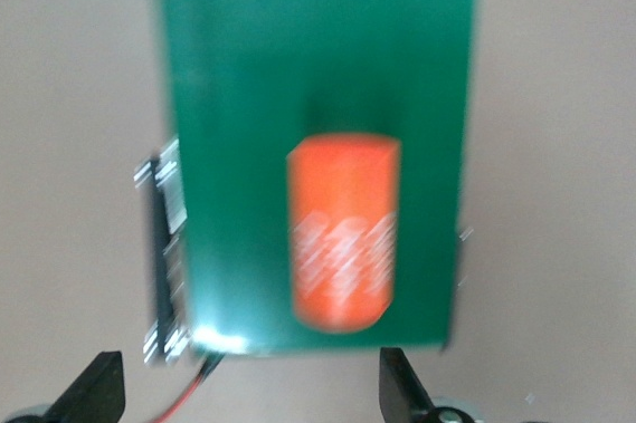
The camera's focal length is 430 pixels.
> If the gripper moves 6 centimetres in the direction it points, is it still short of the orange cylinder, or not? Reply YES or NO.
NO.
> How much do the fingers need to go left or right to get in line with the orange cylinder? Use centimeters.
Right 3.6 centimetres.
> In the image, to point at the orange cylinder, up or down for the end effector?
Up.
